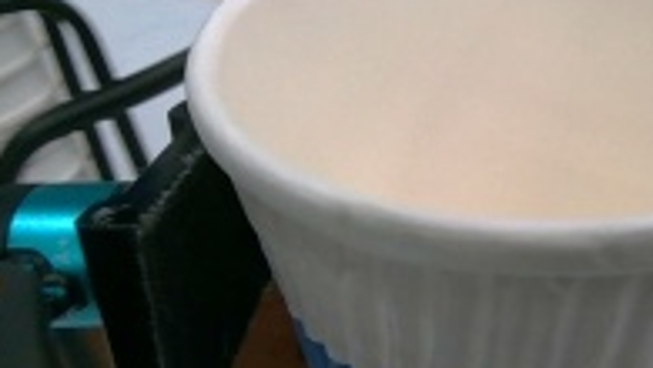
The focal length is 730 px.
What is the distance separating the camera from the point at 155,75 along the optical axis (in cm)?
16.3

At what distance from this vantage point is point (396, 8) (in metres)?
0.09

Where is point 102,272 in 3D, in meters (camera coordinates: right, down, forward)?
(-0.021, 0.008, 0.076)

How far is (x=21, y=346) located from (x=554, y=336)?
0.138 ft

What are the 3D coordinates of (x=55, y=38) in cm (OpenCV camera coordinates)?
(-8.8, -4.9, 26.6)

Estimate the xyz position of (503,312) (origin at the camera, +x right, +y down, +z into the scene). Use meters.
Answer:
(0.014, 0.010, 0.055)

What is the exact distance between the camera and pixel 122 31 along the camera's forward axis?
57.6 cm

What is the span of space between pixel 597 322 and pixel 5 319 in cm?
4.9

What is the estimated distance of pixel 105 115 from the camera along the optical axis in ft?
0.52

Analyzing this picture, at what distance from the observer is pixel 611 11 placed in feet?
0.30

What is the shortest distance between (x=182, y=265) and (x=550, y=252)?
0.143 feet

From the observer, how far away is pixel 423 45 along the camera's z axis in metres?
0.10

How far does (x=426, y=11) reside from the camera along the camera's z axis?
0.311 ft

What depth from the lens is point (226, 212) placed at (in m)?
0.09

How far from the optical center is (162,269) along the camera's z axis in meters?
0.08
